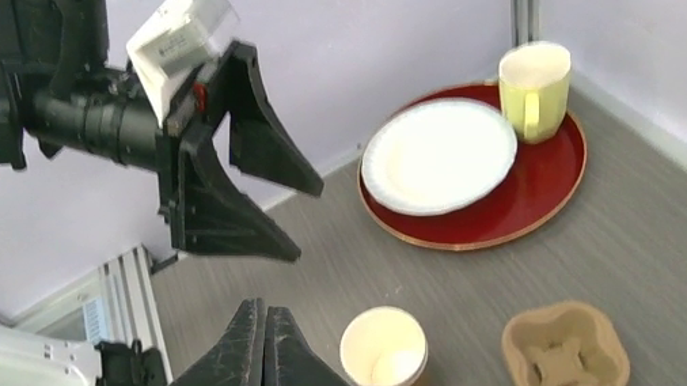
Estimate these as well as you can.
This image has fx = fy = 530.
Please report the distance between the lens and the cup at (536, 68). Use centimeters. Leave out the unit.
67.7
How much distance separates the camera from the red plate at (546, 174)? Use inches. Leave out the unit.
27.4
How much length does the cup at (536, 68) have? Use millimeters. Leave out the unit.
128
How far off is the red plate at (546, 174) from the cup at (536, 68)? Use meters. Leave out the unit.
0.136
